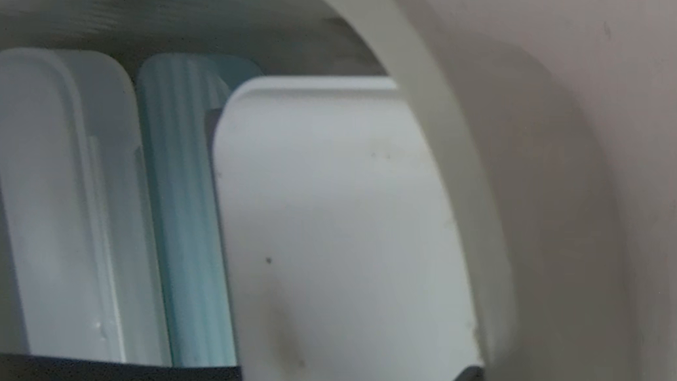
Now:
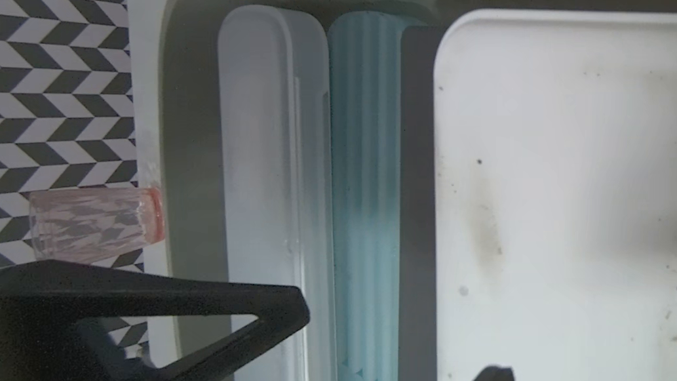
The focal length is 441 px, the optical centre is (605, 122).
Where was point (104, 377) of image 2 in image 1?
moved
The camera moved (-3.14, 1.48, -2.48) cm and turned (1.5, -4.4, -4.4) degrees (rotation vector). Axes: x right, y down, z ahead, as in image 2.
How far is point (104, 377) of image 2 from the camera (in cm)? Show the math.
In image 1: it moved, so can't triangulate
Depth by eye ≈ 15.4 cm
